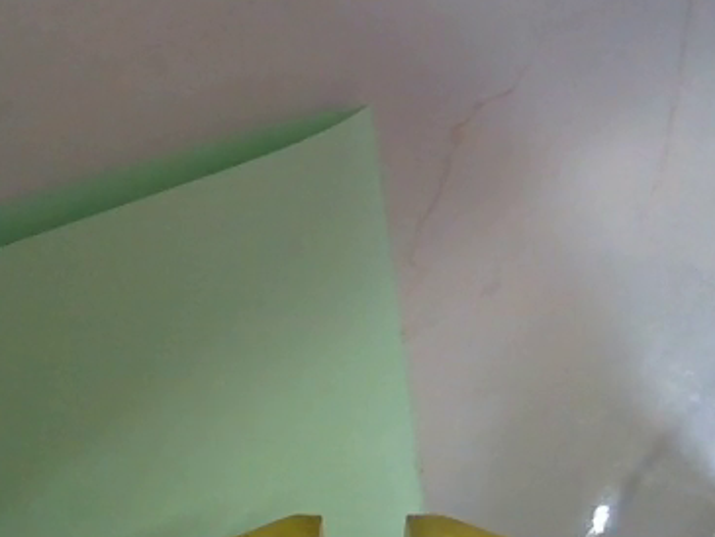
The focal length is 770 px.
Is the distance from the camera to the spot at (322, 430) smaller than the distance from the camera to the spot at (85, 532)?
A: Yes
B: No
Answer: B
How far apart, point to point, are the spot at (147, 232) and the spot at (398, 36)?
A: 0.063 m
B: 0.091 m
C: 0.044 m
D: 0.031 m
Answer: A
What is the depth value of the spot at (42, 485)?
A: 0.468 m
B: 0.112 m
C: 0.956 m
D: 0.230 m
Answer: B
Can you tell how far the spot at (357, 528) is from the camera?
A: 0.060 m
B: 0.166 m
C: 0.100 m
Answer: B
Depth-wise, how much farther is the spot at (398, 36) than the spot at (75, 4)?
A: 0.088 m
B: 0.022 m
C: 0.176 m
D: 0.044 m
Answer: D
